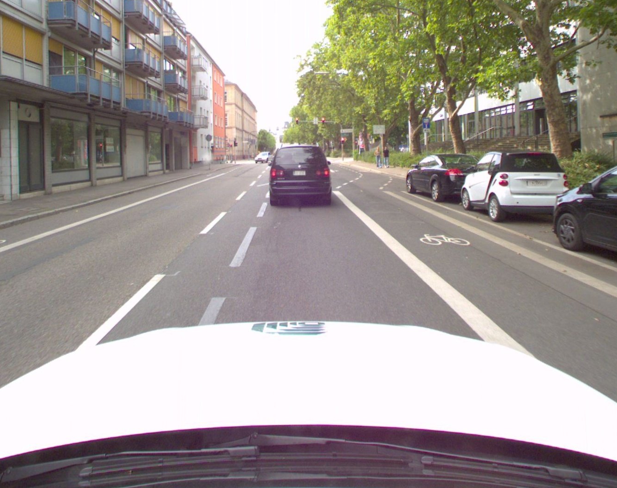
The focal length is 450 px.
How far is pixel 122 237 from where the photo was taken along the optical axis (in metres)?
8.42

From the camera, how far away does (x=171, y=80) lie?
30.9 metres

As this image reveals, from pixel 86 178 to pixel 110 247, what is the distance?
1404 cm

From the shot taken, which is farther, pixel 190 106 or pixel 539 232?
pixel 190 106

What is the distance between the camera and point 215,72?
174 feet

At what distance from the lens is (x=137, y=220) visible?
1043cm

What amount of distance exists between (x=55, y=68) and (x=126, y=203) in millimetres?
6779

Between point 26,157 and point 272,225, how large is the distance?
1103 cm

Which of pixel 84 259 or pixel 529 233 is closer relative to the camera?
pixel 84 259

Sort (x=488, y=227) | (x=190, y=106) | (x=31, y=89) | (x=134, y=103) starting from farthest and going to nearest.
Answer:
(x=190, y=106) → (x=134, y=103) → (x=31, y=89) → (x=488, y=227)

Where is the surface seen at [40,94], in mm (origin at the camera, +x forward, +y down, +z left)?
(14373, -5025, 9336)

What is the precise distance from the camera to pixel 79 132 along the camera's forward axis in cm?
1938

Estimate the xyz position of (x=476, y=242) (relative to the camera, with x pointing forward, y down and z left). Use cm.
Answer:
(775, -7, -273)

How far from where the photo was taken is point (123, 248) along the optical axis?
743 centimetres

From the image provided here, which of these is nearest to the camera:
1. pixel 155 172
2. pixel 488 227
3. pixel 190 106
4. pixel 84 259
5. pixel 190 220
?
pixel 84 259

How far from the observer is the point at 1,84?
12.2 m

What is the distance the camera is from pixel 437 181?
13752mm

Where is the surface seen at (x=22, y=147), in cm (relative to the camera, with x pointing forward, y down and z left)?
(1463, -323, 993)

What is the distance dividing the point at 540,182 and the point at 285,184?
590 cm

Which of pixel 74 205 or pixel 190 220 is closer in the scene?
pixel 190 220

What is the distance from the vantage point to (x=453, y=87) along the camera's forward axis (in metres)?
23.0

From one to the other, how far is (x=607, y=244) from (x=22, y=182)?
1640cm

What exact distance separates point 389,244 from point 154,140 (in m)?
27.9
